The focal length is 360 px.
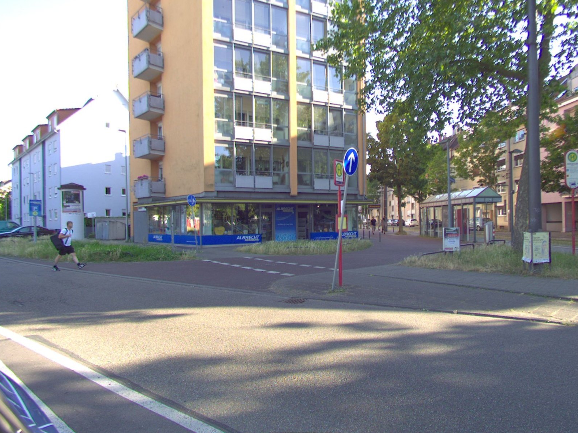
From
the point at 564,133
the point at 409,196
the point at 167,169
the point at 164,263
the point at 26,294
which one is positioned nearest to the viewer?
the point at 26,294

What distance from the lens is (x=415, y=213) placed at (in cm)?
7251

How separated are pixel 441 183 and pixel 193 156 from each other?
136 feet

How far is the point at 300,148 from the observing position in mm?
22312

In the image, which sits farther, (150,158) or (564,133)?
(564,133)

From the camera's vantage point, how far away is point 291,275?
1105cm

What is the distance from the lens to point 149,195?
23855mm

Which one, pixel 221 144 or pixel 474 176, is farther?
pixel 474 176

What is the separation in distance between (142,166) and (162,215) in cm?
511

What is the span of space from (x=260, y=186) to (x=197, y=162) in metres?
4.00

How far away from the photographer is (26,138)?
57777 mm

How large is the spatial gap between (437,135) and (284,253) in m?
8.37

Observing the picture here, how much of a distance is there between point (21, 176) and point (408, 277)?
232 ft

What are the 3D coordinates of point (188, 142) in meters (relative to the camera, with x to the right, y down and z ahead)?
(-6.12, -4.39, 22.18)

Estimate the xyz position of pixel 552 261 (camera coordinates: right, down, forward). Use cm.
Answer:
(753, 124, 1004)

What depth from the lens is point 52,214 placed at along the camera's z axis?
46538mm

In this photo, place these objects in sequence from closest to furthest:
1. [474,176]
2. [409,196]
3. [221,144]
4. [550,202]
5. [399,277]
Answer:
[399,277]
[221,144]
[550,202]
[474,176]
[409,196]

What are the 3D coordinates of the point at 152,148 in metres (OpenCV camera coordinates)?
(-8.92, -4.32, 23.92)

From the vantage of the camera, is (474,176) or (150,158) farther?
(474,176)

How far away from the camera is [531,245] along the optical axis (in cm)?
1013

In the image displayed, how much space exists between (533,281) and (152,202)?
21.5 meters

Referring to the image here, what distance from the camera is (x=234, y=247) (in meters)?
21.5

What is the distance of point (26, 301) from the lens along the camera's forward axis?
25.1 ft
